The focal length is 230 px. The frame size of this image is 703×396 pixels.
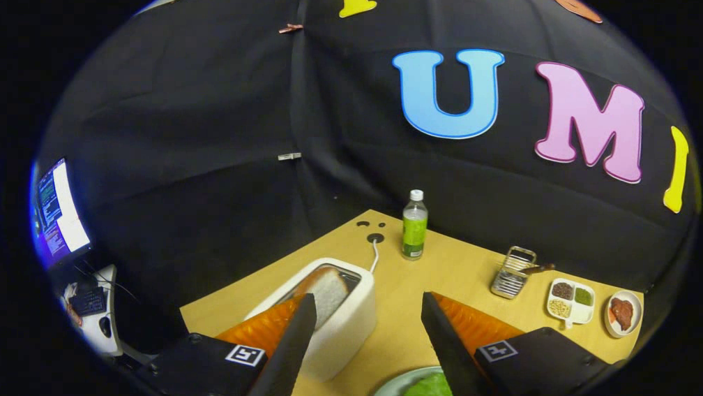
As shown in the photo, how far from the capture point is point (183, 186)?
64.5 cm

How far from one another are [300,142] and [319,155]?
4.36 inches

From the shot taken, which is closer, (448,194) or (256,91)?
(448,194)

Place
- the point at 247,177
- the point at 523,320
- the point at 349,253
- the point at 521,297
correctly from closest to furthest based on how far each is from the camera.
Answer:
the point at 523,320 < the point at 521,297 < the point at 349,253 < the point at 247,177

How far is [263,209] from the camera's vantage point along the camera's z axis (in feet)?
2.910

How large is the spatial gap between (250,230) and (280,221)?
147mm

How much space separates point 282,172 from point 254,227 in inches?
11.19

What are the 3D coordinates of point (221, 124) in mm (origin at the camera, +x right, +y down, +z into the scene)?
(-484, -312, 707)

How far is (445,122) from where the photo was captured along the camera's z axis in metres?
0.568

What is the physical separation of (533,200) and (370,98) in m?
0.616

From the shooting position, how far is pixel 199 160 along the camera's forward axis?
2.208 ft

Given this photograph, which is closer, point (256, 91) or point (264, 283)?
point (264, 283)

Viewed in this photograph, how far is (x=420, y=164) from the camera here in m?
0.674

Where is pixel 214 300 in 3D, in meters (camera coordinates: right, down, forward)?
(-0.360, 0.292, 0.453)

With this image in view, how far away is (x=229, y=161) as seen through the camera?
0.760m

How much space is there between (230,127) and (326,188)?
51.0 centimetres

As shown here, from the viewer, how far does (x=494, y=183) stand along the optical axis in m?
0.529

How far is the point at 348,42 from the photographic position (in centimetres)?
66.3

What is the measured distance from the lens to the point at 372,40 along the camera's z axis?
599 millimetres

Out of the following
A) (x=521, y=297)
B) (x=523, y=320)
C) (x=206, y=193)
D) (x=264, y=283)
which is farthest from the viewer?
(x=206, y=193)

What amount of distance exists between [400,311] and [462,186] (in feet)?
1.392

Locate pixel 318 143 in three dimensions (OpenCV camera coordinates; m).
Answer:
(-0.141, -0.262, 0.931)

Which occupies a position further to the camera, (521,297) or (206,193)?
(206,193)
